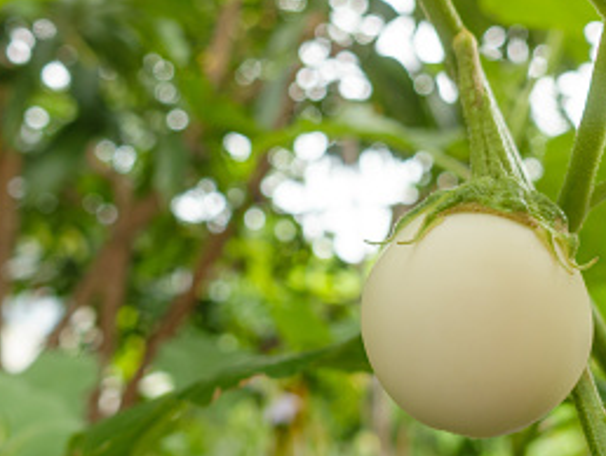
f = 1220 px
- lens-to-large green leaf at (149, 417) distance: 290 millimeters.
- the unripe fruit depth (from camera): 220 millimeters.
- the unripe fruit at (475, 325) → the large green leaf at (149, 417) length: 103 millimeters.
